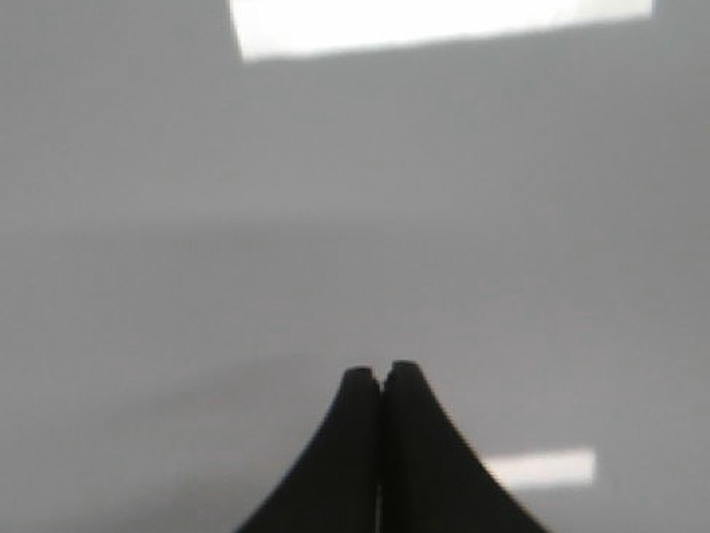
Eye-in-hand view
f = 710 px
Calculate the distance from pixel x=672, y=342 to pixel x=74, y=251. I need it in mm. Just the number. 150
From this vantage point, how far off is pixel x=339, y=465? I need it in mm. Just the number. 85
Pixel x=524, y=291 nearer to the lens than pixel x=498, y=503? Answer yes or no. no
